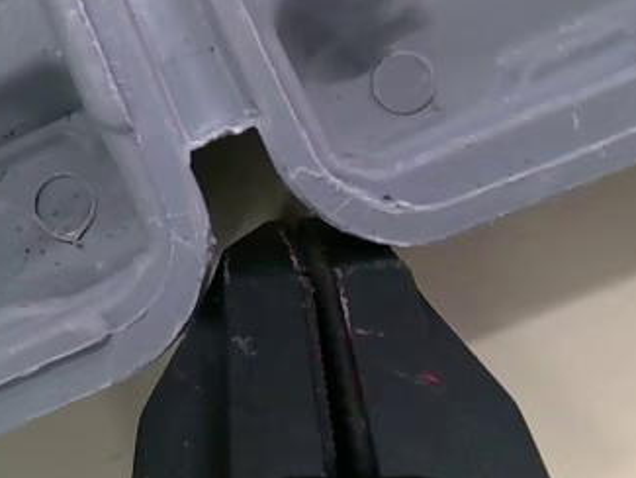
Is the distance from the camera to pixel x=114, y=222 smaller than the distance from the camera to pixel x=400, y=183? No
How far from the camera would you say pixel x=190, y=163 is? Roughly 3.1 in
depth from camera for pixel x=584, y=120 Roughly 3.3 in
